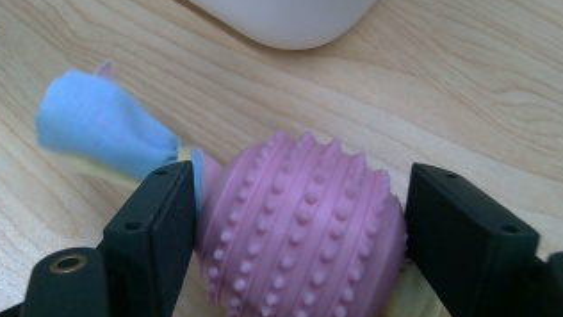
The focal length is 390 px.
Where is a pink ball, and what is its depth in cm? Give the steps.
Position in the image: (301, 243)
Edge pixels: (202, 215), (397, 267)
Span in the image = √((397 − 202)² + (267 − 215)²) = 202 px
True span ≈ 4.7 cm
Distance = focal length × true span / span in the image = 390 × 4.7 / 202 = 9.1 cm
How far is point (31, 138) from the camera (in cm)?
13.9
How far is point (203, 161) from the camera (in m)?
0.110
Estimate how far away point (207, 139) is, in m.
0.147
